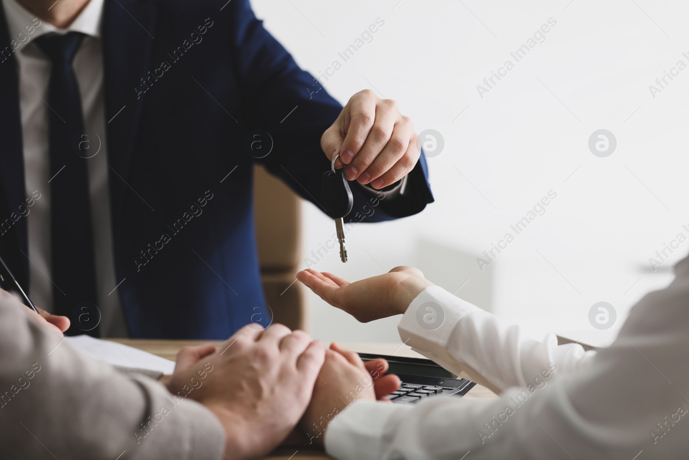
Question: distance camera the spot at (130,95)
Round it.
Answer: 40in.

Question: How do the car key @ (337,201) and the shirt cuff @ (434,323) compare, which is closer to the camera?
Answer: The shirt cuff, I think.

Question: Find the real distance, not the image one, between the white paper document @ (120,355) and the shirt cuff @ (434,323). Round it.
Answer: My estimate is 15in.

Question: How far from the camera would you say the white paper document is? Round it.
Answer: The depth is 31in.

